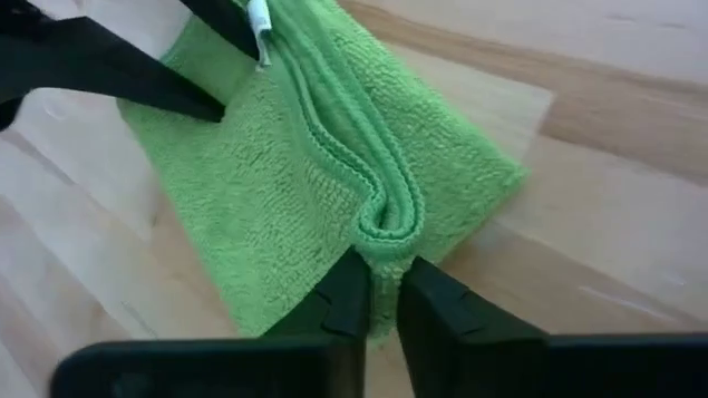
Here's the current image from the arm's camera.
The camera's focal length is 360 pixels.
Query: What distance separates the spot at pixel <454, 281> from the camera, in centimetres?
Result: 8.0 centimeters
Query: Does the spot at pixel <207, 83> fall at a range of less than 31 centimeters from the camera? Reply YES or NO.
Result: YES
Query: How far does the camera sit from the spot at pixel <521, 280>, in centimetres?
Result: 11.1 centimeters
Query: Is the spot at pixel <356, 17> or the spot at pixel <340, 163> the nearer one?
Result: the spot at pixel <340, 163>
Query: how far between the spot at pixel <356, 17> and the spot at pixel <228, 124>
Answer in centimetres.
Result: 6.8 centimeters
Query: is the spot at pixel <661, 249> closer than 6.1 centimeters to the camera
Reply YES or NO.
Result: NO
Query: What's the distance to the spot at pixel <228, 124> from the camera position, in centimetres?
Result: 15.2 centimeters
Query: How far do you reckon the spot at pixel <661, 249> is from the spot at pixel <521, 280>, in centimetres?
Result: 3.6 centimeters
